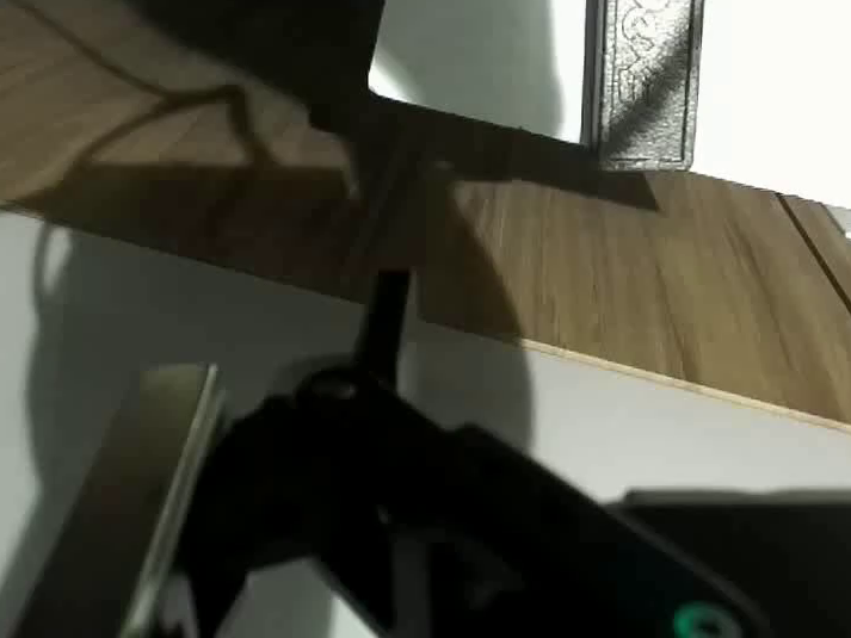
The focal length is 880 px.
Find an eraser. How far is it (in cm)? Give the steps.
Position in the image: (649, 47)
Opposite edges: (584, 41), (701, 46)
Span in the image = √((701 − 584)² + (46 − 41)²) = 117 px
Actual span ≈ 6.1 cm
Depth = focal length × actual span ÷ span in the image = 880 × 6.1 ÷ 117 = 45.9 cm
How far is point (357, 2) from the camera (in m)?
1.34
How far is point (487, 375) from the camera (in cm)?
56.8
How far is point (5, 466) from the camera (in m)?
0.40
